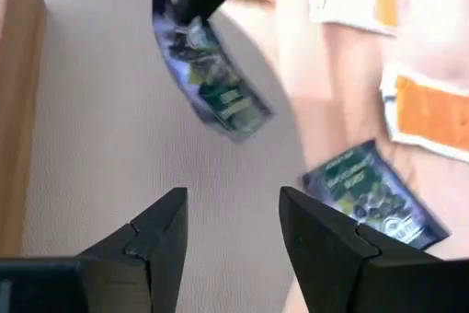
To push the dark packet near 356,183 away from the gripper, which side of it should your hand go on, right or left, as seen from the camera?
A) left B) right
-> A
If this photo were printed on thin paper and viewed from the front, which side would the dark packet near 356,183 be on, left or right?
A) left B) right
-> B
